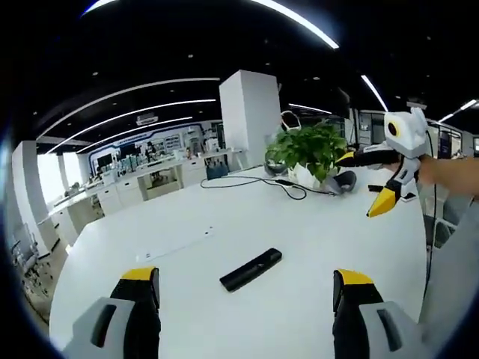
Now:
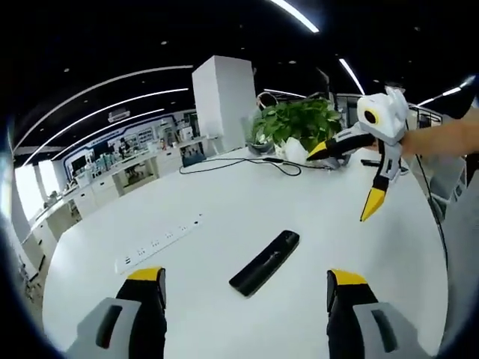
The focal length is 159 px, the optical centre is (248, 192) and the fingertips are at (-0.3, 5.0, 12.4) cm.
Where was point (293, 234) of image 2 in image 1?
[277, 252]
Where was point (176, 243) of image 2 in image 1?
[185, 249]
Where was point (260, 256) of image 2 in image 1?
[247, 264]
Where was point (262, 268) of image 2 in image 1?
[246, 274]
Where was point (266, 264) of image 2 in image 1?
[249, 272]
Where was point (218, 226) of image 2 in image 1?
[223, 238]
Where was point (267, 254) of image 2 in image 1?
[252, 265]
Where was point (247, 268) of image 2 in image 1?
[236, 272]
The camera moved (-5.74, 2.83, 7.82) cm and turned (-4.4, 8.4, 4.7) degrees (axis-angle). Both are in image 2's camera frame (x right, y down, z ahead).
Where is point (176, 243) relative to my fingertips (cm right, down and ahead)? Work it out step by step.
Match in image 1: (185, 249)
Lens distortion: too large to triangulate
Depth ≈ 31.6 cm
Right of the camera ≈ -16.2 cm
Down from the camera ≈ 11.5 cm
Offset = (right, down, depth) - fingertips = (-16.2, 11.5, 31.6) - (-0.3, 5.0, 12.4) = (-15.9, 6.5, 19.2) cm
Would closing now pinch that exact spot? no
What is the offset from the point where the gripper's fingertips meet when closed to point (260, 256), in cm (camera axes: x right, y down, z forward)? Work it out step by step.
Match in image 1: (247, 264)
Lens distortion: small
With the camera's turn undone = (247, 264) rotated by (4.4, -8.4, -4.7) degrees = (229, 251)
Disparity in x = 229 - 260 = -31 px
Pixels from centre = 229 - 248 = -19 px
Depth = (focal length * move right - pixels from centre * move ahead) / disparity = (159 * (-5.74) - (-19) * 7.82) / (-31) = (-912.66 - (-148.58)) / (-31) = -764.08 / (-31) = 24.6 cm
Right of the camera ≈ 1.9 cm
Down from the camera ≈ 10.5 cm
Offset = (right, down, depth) - fingertips = (1.9, 10.5, 24.6) - (-0.3, 5.0, 12.4) = (2.2, 5.5, 12.2) cm
Would closing now pinch that exact spot? no
